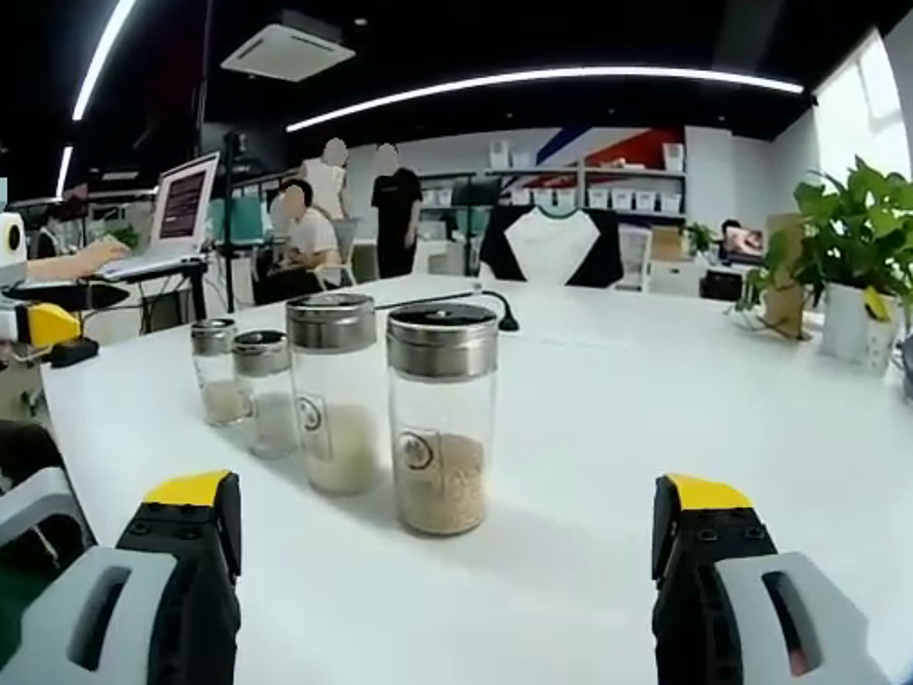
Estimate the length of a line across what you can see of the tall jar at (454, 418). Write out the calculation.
Physical size ≈ 4.7 cm
Edges: (392, 418), (491, 418)
Size in pixels = 491 − 392 = 99 px
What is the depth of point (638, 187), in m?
4.265
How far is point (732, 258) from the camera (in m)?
2.371
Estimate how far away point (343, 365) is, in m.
0.198
